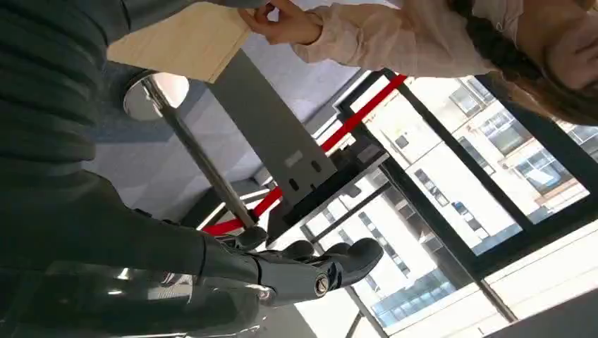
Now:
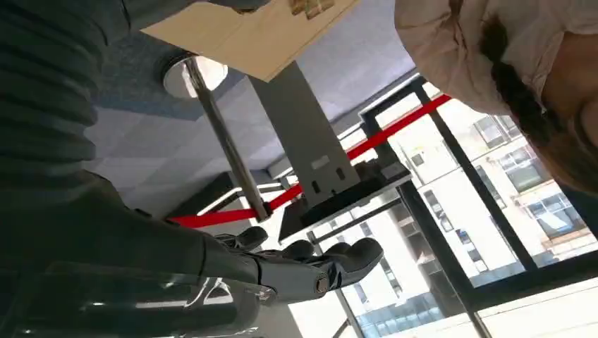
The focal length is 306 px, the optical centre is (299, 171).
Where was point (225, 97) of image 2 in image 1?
[192, 112]
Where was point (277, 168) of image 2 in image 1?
[262, 174]
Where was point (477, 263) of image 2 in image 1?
[477, 232]
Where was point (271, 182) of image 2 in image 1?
[259, 189]
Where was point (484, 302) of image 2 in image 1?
[488, 268]
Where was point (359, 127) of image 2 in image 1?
[336, 118]
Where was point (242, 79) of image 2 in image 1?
[205, 91]
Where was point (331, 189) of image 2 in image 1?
[309, 183]
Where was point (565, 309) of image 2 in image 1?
[569, 260]
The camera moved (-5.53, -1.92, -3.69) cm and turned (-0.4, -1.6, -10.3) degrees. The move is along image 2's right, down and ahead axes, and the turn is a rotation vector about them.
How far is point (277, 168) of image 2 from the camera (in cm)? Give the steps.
In image 1: (262, 174)
Lens distortion: small
Corrected for the turn = (262, 174) rotated by (0.4, 1.6, 10.3) degrees = (271, 166)
Shift in x = 271 − 277 = -6 px, too small to triangulate
Depth by eye ≈ 390.5 cm
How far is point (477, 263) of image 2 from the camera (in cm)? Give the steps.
In image 1: (477, 232)
Lens distortion: small
Corrected for the turn = (477, 232) rotated by (0.4, 1.6, 10.3) degrees = (474, 263)
Shift in x = 474 − 477 = -3 px, too small to triangulate
Depth by eye ≈ 269.6 cm
